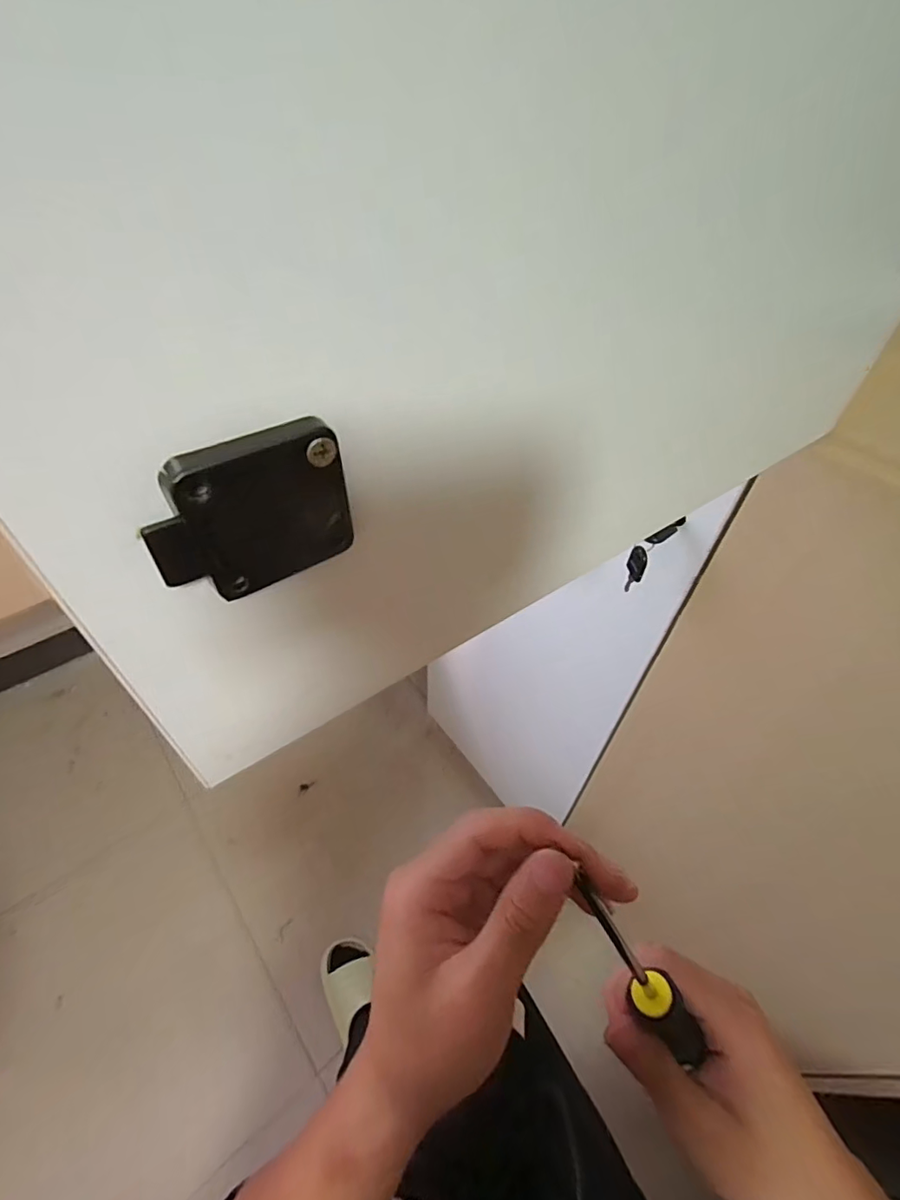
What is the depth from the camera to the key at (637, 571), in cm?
46.9
